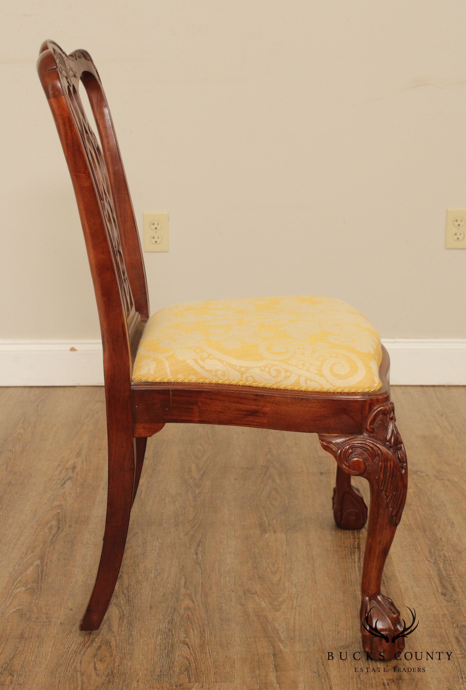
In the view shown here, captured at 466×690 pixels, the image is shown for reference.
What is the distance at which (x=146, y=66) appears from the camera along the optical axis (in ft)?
5.55

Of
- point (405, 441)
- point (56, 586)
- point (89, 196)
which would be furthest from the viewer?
point (405, 441)

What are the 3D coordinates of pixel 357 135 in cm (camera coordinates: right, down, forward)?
(35, -59, 173)

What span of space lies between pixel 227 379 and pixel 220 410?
0.16 ft

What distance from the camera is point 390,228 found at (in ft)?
5.92

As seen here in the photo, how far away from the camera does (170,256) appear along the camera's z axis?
182cm

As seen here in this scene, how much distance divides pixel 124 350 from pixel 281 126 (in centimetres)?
112

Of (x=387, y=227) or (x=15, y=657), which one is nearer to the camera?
(x=15, y=657)

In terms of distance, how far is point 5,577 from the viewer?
3.43 feet

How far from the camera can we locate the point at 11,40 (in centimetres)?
168

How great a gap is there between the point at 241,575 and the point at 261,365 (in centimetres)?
42

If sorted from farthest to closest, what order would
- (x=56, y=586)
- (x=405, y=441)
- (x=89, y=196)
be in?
(x=405, y=441) > (x=56, y=586) > (x=89, y=196)

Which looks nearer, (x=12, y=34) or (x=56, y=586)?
(x=56, y=586)

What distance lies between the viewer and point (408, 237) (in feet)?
5.95

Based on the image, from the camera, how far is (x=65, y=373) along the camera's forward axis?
1.90 m

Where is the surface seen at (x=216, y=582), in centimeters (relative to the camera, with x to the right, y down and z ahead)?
(-3, 40, 104)

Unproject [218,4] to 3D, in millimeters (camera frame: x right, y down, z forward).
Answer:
(-40, -916, 1655)

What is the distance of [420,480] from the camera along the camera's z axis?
136 centimetres

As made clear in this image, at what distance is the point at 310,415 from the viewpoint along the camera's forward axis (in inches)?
33.3

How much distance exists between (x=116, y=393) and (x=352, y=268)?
1144 millimetres

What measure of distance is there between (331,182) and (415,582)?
114 centimetres

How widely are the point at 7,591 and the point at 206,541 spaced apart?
35 cm

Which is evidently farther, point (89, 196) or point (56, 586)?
point (56, 586)
